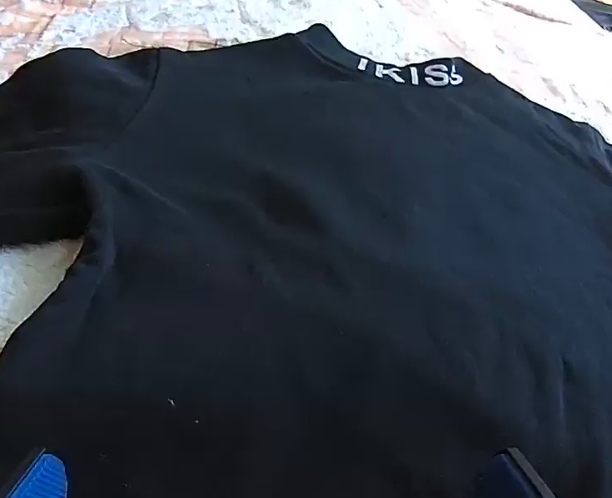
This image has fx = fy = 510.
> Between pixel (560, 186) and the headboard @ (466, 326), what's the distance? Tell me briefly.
This image doesn't seem to have a headboard in it.
